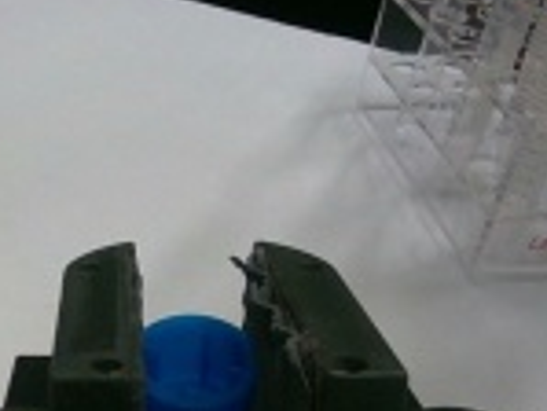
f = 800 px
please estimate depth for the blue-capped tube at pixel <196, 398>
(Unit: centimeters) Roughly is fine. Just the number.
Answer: 9
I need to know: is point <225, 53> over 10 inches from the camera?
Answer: Yep.
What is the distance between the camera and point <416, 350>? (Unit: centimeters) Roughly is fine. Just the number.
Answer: 31
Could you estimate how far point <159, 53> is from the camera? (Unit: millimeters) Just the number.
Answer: 501
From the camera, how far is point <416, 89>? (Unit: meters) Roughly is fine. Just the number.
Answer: 0.45
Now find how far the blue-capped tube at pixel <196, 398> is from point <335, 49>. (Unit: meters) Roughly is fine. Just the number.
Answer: 0.48
